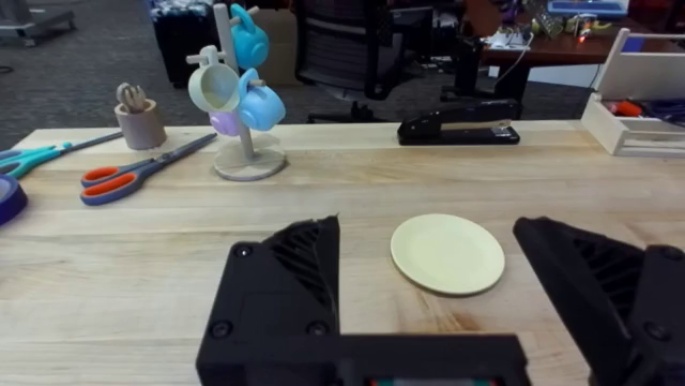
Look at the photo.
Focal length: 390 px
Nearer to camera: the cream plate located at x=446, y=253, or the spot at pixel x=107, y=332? The closer one is the spot at pixel x=107, y=332.
